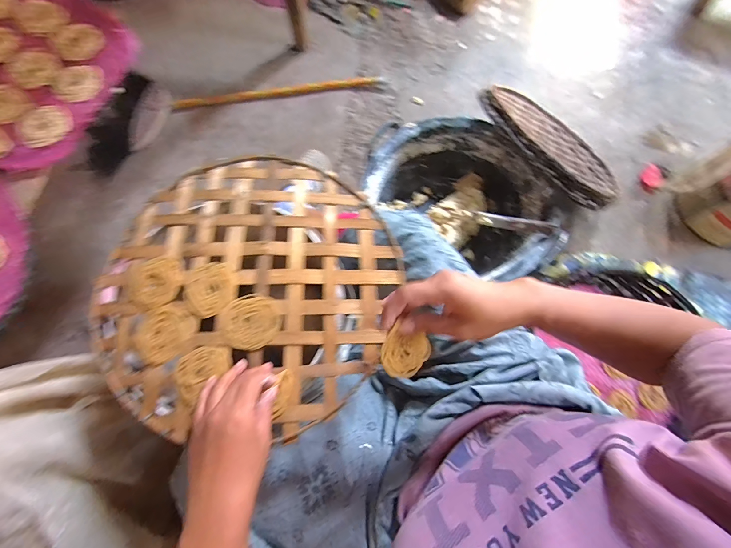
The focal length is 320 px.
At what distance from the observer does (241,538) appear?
0.890ft

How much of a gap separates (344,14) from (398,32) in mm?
187

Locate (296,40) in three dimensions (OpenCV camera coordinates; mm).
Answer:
(-209, -709, 965)

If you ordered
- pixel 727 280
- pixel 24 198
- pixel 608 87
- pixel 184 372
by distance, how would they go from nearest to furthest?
1. pixel 184 372
2. pixel 24 198
3. pixel 727 280
4. pixel 608 87

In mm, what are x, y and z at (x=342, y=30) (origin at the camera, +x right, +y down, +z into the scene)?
(-74, -790, 1031)

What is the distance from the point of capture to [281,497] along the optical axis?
429 mm

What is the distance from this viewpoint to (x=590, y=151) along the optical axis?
908 mm

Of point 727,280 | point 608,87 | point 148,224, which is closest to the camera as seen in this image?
point 148,224

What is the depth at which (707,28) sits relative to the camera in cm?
97.1

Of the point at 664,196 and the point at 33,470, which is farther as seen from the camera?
the point at 664,196

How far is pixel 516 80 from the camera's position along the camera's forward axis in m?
1.002

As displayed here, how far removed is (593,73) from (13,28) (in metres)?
1.416

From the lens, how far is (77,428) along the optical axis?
1.553 feet

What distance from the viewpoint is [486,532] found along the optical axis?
0.229m

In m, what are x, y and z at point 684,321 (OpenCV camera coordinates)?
(0.321, 0.048, 0.320)

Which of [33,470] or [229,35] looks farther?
[229,35]

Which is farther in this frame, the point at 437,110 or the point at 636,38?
the point at 636,38

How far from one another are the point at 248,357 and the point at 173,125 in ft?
2.886

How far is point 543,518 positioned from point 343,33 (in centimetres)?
126.1

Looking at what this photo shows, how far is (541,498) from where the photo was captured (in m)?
0.225

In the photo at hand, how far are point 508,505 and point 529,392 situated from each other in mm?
238

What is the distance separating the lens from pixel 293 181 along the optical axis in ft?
1.567

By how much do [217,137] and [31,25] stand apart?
40.4 centimetres
